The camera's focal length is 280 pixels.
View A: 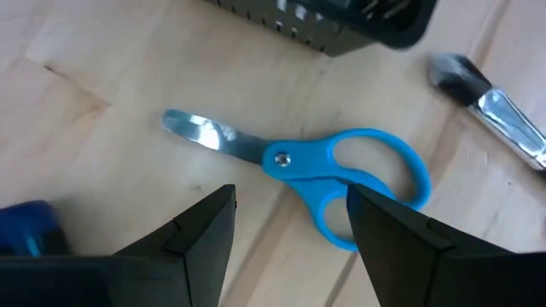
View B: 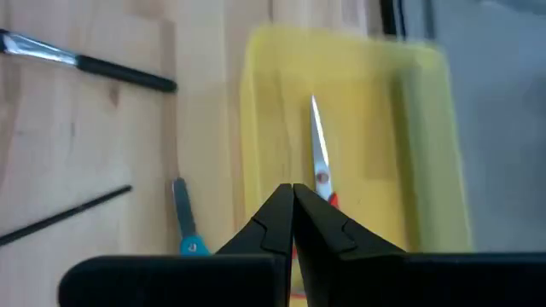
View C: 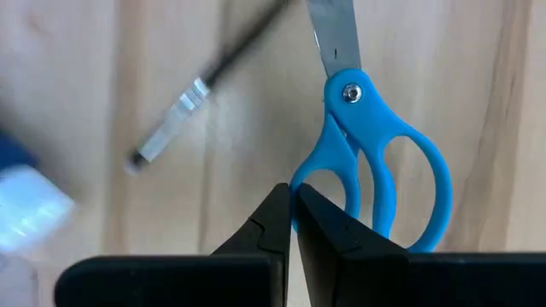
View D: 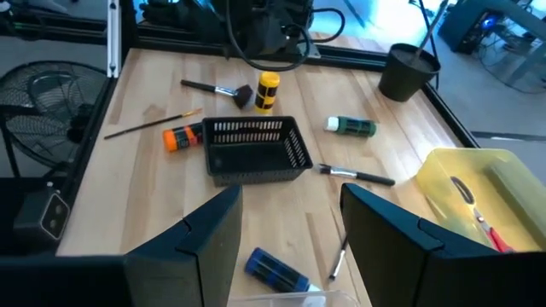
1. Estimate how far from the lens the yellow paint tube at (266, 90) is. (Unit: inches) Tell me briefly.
Looks like 18 inches.
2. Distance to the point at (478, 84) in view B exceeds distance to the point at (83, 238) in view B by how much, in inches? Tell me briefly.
By about 7 inches.
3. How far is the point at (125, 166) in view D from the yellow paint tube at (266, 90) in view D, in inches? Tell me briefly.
The distance is about 10 inches.
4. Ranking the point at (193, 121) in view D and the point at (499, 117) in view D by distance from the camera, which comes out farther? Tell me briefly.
It would be the point at (499, 117) in view D.
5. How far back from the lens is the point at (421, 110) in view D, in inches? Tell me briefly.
Roughly 26 inches from the viewpoint.
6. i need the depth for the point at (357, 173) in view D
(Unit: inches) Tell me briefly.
I'd estimate 19 inches.
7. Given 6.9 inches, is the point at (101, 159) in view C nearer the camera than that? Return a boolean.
true
